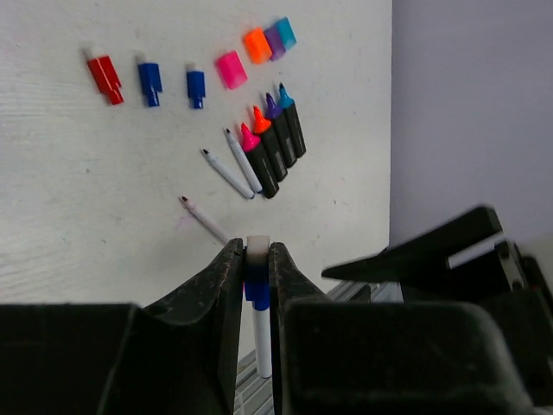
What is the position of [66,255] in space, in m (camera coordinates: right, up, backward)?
(-0.148, -0.032, -0.243)

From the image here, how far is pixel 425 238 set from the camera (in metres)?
0.239

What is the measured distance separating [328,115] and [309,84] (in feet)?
0.227

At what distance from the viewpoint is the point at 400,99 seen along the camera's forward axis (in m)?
0.769

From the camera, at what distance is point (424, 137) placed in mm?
757

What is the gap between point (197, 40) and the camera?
0.318m

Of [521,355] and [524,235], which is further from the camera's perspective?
[524,235]

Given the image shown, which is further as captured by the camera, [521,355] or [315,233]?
[315,233]

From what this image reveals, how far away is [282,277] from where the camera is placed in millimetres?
100

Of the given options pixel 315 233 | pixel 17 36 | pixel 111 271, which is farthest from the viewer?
pixel 315 233

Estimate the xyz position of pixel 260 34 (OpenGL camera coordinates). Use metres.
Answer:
(-0.010, 0.193, -0.368)

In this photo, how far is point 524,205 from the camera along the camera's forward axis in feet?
2.209

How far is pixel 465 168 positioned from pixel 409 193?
0.129m

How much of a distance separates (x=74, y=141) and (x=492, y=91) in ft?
2.431

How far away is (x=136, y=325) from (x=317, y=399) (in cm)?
2.3

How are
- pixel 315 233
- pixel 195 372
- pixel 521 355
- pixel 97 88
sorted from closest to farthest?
1. pixel 195 372
2. pixel 521 355
3. pixel 97 88
4. pixel 315 233

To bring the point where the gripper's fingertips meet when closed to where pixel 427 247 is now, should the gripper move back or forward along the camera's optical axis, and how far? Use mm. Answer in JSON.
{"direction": "forward", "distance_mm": 86}

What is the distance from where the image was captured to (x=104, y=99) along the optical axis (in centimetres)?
25.5

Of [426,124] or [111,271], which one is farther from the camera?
[426,124]

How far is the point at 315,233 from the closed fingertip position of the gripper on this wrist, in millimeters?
387

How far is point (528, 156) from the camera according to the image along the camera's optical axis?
2.136 feet

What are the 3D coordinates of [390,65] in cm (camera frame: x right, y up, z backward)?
(25.7, 31.1, -72.1)

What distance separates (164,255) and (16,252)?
11.5 centimetres

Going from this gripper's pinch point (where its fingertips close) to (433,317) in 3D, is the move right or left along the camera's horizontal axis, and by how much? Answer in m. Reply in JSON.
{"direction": "right", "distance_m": 0.022}

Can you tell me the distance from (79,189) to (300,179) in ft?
0.977

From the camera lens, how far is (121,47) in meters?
0.261

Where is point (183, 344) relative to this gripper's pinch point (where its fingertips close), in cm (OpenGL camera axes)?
(-0.7, -0.3, 9.9)
